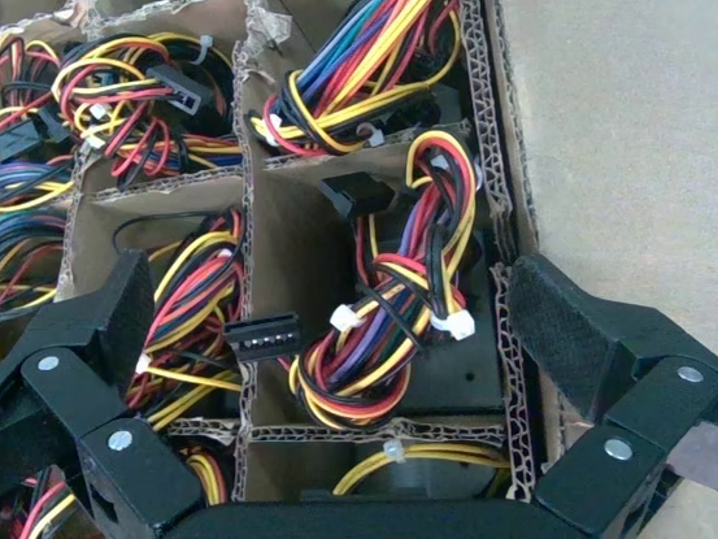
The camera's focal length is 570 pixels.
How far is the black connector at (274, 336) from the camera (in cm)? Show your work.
Physical span: about 2.2 cm
Endpoints: (227, 344), (300, 333)
Span in the image = sqrt((300 - 227)^2 + (344 - 333)^2) = 74 px
Distance = focal length * physical span / span in the image = 570 * 2.2 / 74 = 16.9 cm
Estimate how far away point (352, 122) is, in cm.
16.1
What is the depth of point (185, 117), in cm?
22.7
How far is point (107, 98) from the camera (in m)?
0.198
